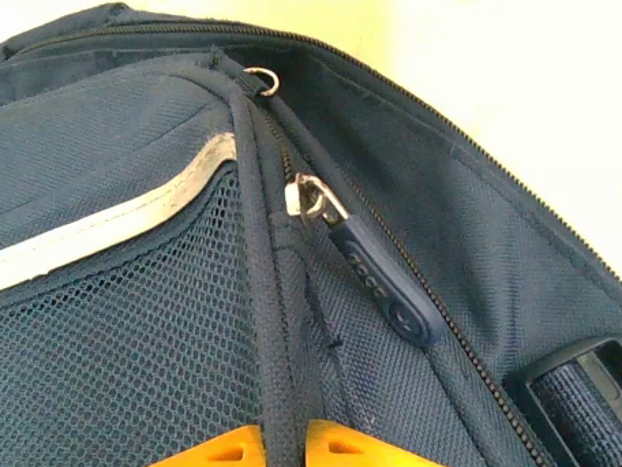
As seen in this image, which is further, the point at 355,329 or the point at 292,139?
the point at 292,139

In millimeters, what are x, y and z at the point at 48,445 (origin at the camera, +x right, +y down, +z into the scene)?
(-54, 43, 104)

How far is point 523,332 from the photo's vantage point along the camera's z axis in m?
0.139

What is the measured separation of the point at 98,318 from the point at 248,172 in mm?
46

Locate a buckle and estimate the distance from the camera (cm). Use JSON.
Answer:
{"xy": [611, 399], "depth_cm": 12.3}

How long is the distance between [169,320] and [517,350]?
0.088 meters

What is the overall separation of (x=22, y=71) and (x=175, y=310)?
14.6 cm

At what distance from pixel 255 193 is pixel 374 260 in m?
0.027

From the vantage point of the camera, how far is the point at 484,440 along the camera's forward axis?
10.5 cm

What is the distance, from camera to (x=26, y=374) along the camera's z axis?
11.1 centimetres

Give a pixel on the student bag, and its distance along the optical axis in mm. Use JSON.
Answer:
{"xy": [53, 174], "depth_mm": 131}

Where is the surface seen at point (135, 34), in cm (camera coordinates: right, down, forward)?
(-6.4, -7.2, 19.1)

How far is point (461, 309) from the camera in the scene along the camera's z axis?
0.479 ft

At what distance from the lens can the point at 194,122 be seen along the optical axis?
12.5cm

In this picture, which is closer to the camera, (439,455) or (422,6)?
(439,455)

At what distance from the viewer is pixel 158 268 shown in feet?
0.382

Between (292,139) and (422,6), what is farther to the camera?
(422,6)

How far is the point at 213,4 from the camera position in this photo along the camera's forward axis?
0.281 meters

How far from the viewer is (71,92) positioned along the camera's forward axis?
0.472ft
